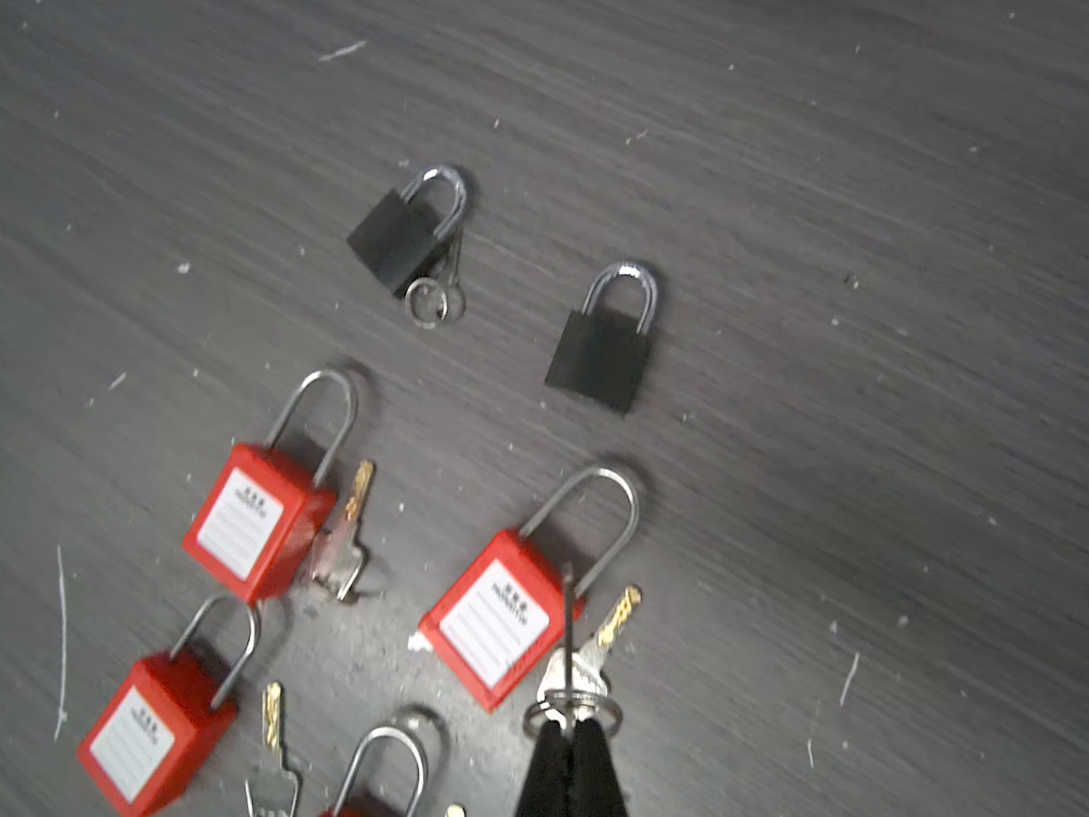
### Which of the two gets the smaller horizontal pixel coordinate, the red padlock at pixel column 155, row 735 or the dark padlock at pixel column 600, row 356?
the red padlock

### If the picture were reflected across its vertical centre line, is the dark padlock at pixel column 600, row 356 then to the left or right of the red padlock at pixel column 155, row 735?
left

